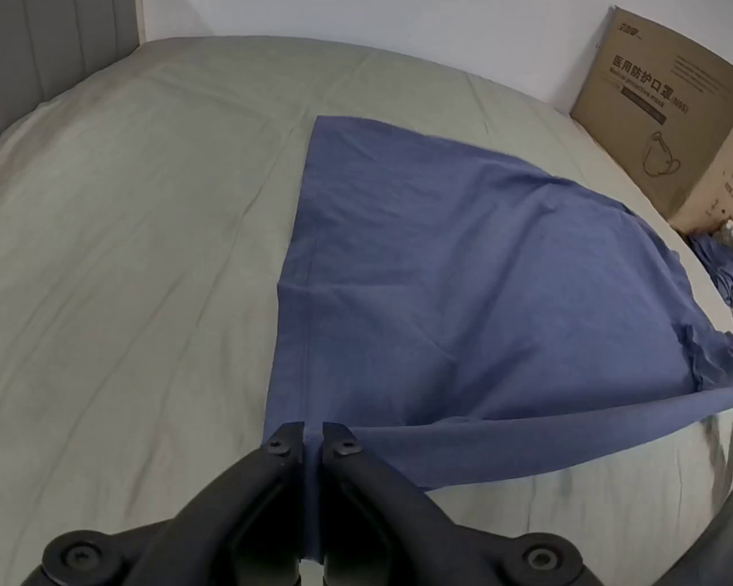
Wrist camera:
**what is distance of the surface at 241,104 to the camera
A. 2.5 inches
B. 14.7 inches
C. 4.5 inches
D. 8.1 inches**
B. 14.7 inches

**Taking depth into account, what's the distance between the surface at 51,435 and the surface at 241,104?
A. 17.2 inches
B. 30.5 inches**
A. 17.2 inches

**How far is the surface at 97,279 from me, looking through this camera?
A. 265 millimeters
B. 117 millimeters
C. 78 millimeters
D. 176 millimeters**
D. 176 millimeters

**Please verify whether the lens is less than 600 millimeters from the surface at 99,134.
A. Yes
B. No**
A. Yes

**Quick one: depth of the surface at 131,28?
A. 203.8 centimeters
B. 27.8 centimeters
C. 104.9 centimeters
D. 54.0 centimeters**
D. 54.0 centimeters

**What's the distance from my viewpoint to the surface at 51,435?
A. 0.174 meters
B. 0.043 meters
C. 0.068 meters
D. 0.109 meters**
D. 0.109 meters

